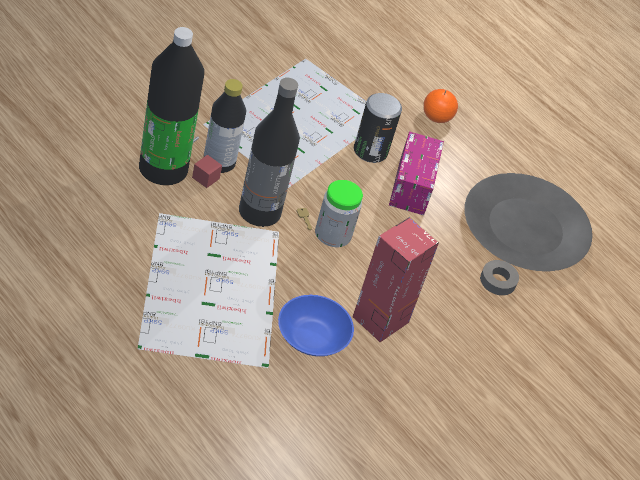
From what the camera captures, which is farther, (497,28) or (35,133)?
(497,28)

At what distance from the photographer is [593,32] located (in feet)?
9.796

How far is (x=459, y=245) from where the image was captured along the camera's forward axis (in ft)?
8.168

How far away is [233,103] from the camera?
2.393 meters

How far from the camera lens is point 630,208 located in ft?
8.656

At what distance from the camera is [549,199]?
259.8cm

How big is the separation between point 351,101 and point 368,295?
1.811ft

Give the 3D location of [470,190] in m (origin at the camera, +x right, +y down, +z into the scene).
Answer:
(0.276, -0.091, 2.562)

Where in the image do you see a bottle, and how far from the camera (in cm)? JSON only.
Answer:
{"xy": [171, 111], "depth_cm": 232.2}

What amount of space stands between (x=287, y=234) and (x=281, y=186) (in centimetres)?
10.3

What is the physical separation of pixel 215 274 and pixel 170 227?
124mm

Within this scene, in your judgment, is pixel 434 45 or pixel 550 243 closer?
pixel 550 243

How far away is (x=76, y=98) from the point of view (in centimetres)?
255.6

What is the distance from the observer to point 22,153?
2.440 m

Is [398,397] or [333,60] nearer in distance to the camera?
[398,397]

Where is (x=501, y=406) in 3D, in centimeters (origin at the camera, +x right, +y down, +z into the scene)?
(29.5, 27.0, 226.6)

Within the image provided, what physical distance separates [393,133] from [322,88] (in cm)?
22.4

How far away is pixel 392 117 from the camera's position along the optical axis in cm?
250.4
